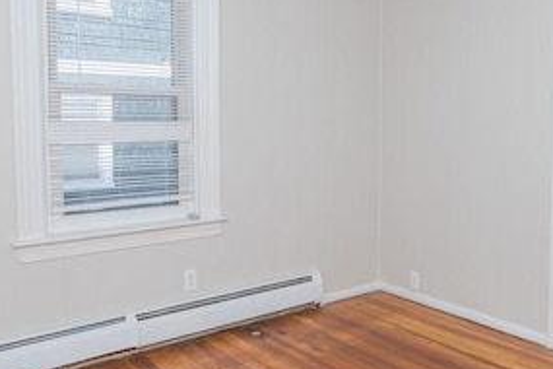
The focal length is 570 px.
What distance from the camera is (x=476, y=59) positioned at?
11.8 ft

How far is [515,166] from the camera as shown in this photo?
3394 mm

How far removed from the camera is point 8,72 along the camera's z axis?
3110 mm

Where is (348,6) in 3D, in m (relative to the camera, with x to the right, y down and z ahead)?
(0.55, -1.32, 4.15)

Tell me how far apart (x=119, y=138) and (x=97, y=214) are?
447 millimetres

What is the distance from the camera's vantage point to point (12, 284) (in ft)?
10.6

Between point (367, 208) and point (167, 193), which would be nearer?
point (167, 193)

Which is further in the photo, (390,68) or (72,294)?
(390,68)

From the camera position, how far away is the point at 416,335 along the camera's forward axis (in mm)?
3595

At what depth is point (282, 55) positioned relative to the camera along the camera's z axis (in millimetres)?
3909

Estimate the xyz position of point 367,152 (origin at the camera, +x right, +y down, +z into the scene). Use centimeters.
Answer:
(72, -25, 438)

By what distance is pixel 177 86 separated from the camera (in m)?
3.62

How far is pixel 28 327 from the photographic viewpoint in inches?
129

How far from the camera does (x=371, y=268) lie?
449 cm

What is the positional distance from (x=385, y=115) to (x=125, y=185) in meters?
1.96

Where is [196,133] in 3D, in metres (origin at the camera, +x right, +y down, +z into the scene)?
(-0.46, -0.32, 3.67)

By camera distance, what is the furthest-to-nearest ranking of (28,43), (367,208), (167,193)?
(367,208)
(167,193)
(28,43)

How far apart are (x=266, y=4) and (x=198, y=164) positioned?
3.75 ft

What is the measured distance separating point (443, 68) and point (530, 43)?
0.71 m

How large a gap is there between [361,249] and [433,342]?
3.65ft

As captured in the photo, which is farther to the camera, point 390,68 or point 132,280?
point 390,68

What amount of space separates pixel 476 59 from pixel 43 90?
2.55 metres

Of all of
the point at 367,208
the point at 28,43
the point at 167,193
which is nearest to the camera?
the point at 28,43
